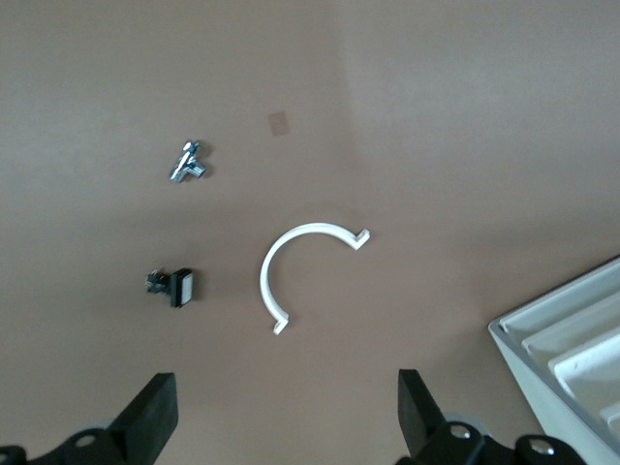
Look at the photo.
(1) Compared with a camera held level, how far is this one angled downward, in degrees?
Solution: 78°
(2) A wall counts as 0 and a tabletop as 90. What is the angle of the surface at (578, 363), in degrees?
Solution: 87°
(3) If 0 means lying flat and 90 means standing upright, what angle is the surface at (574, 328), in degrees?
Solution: 59°
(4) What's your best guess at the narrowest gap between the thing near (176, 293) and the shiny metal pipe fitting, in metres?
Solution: 0.124m
